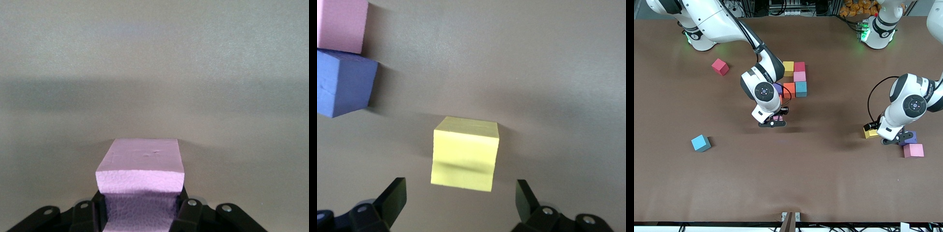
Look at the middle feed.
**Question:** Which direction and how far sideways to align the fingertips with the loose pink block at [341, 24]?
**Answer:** left: 12.4 centimetres

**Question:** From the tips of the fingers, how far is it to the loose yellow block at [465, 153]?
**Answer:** about 3.4 centimetres

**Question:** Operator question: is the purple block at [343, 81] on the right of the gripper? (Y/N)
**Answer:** N

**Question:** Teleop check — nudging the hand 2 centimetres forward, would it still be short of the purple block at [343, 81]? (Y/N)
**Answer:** Y

